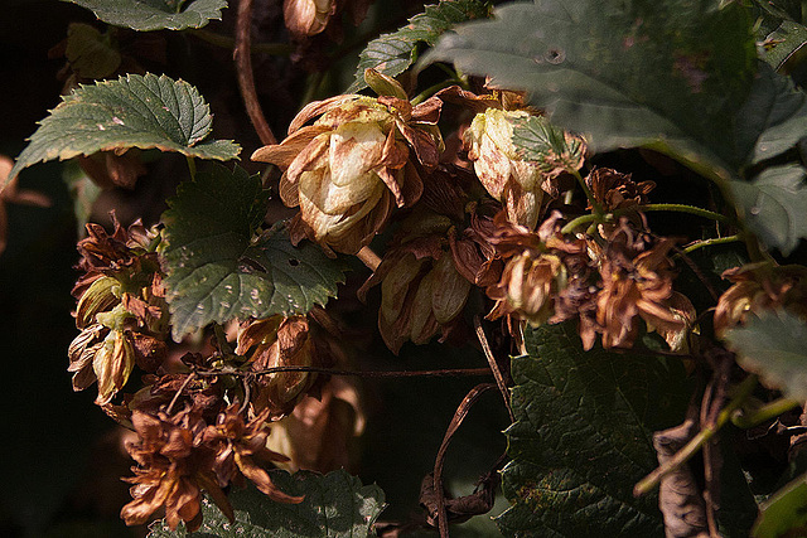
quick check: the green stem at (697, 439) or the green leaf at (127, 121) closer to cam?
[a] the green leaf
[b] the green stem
[b]
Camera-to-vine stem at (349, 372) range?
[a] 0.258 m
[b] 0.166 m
[a]
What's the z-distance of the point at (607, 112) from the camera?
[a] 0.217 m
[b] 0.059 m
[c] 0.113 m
[a]
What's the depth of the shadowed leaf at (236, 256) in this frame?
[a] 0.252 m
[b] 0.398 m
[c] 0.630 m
[a]
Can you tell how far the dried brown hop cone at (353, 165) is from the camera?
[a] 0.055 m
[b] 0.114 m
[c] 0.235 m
[c]
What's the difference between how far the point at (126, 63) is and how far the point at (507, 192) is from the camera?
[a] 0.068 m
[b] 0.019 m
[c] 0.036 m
[a]
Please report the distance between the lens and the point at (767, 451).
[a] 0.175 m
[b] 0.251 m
[b]
